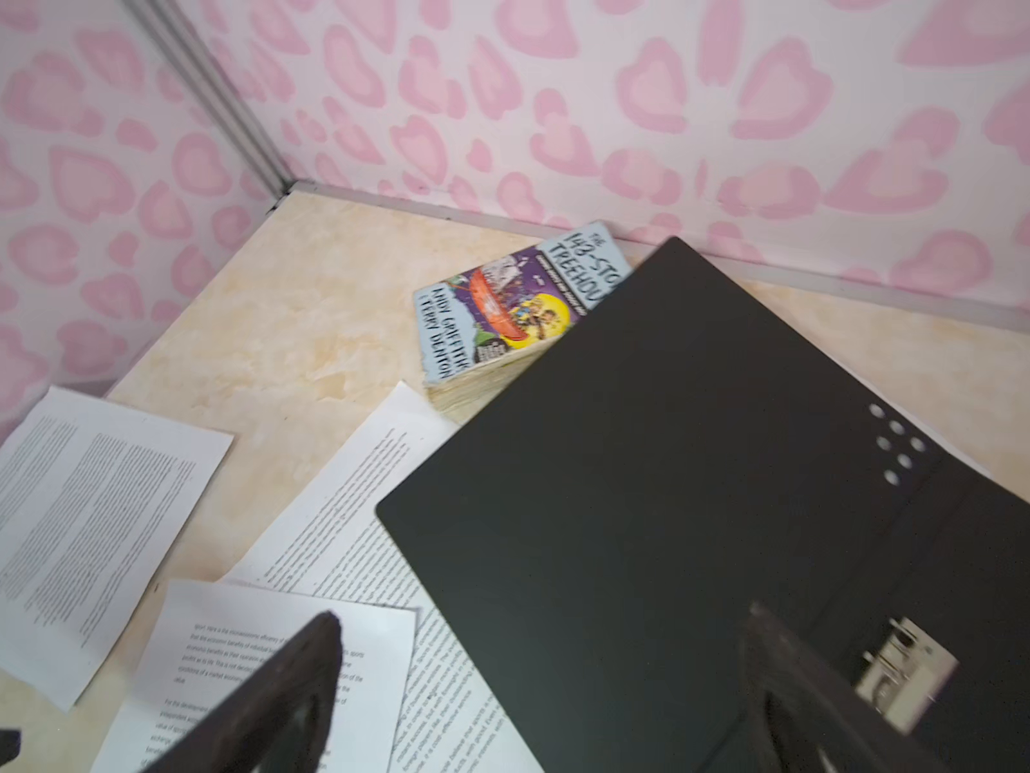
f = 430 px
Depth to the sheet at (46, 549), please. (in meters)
Approximately 0.392 meters.
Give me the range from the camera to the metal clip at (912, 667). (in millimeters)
That's 233 millimeters.
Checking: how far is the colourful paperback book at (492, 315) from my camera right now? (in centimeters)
Roughly 38.2 centimeters.
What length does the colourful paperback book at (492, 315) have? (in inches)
7.4 inches, roughly.
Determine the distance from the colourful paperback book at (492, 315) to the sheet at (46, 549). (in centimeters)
It comes to 45.2 centimeters.
